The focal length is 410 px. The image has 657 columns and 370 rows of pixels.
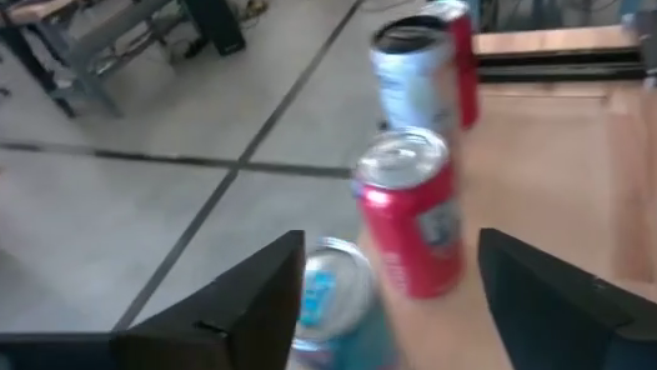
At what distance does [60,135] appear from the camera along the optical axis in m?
3.21

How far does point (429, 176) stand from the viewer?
0.739 feet

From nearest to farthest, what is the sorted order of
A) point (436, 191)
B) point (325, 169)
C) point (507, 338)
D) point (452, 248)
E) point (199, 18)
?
point (507, 338) < point (436, 191) < point (452, 248) < point (325, 169) < point (199, 18)

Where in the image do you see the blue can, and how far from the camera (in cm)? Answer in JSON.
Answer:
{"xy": [345, 313], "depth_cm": 16.7}

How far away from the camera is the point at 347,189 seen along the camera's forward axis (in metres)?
1.87

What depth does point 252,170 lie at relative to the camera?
2.20m

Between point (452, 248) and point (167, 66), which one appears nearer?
point (452, 248)

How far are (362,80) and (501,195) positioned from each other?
2.28 metres

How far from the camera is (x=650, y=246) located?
0.42 metres

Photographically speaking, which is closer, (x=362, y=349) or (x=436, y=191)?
(x=362, y=349)

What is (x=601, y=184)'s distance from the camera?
32.6cm

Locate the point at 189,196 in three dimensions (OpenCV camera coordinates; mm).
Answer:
(-733, 62, 2202)

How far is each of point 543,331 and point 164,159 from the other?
2.69m

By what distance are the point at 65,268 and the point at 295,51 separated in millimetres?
2043

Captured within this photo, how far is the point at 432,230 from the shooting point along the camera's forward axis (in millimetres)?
245

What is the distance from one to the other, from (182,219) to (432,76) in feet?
6.54

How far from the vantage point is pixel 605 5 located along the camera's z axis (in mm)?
2147

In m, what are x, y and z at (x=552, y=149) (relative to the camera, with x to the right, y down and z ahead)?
(0.214, -0.034, 0.368)
